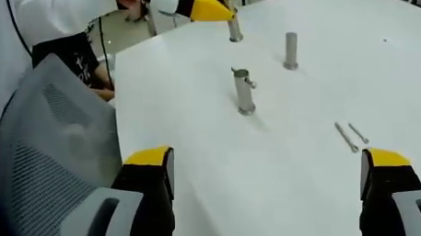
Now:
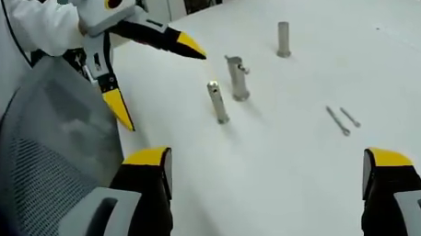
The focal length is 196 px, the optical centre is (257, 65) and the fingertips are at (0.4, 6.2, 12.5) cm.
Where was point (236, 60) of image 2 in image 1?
[243, 72]
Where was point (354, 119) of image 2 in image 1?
[363, 135]
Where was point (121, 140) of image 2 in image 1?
[120, 145]
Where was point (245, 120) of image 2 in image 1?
[251, 132]
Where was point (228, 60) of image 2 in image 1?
[234, 72]
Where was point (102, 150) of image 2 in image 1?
[101, 155]
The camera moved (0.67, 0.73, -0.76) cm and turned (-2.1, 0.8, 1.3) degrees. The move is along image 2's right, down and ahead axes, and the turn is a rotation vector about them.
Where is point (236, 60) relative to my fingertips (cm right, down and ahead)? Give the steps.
In image 1: (243, 72)
Lens distortion: small
With the camera's turn undone = (243, 72) rotated by (2.1, -0.8, -1.3) degrees = (240, 65)
Parallax in y = 65 - 60 = 5 px, too small to triangulate
Depth by eye ≈ 25.2 cm
Right of the camera = (x - centre x) × depth / focal length = (236 - 257) × 25.2 / 196 = -2.7 cm
Down from the camera = (y - centre y) × depth / focal length = (60 - 65) × 25.2 / 196 = -0.6 cm
From the fingertips = (right, down, depth) - fingertips = (-2.7, -0.6, 25.2) - (0.4, 6.2, 12.5) = (-3.1, -6.8, 12.7) cm
Between the fingers? no
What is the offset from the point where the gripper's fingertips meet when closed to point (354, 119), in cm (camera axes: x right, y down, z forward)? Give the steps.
In image 1: (363, 135)
Lens distortion: too large to triangulate
Depth by eye ≈ 23.0 cm
Right of the camera ≈ 12.8 cm
Down from the camera ≈ 7.2 cm
From the fingertips = (right, down, depth) - fingertips = (12.8, 7.2, 23.0) - (0.4, 6.2, 12.5) = (12.4, 1.0, 10.5) cm
Between the fingers? no
